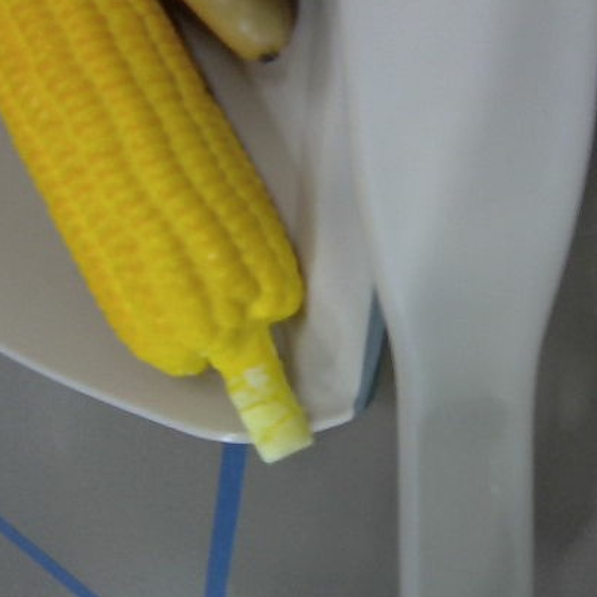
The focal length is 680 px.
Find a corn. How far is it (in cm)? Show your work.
Location: (155, 196)
Endpoints: (58, 226), (233, 134)
Size in pixels = √((233 − 58)² + (226 − 134)²) = 198 px
Physical size ≈ 4.5 cm
Depth = focal length × physical size ÷ size in pixels = 680 × 4.5 ÷ 198 = 15.5 cm
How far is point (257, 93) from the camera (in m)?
0.17
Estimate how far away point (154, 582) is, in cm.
27.2
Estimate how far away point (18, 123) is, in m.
0.16
